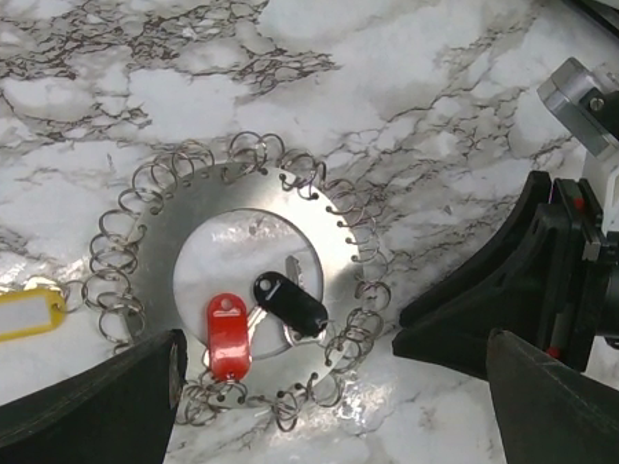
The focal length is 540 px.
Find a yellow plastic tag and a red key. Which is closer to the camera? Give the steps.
Yellow plastic tag: pixel (18, 314), depth ≈ 26.0 cm
Red key: pixel (226, 310), depth ≈ 29.9 cm
Comparison: 26.0 < 29.9
Closer: yellow plastic tag
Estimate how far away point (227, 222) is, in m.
0.306
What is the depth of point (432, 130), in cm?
36.8
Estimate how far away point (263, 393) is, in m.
0.308
